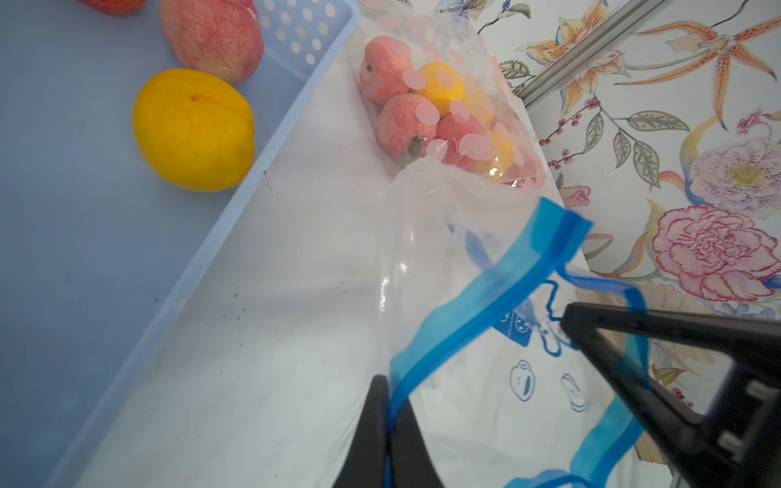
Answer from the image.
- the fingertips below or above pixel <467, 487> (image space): above
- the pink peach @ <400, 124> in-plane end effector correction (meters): 0.013 to the right and 0.060 up
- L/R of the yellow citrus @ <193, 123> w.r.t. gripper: left
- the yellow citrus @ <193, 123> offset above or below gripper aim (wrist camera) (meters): 0.073 up
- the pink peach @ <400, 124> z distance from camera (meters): 0.266
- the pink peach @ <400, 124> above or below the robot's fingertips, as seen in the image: above
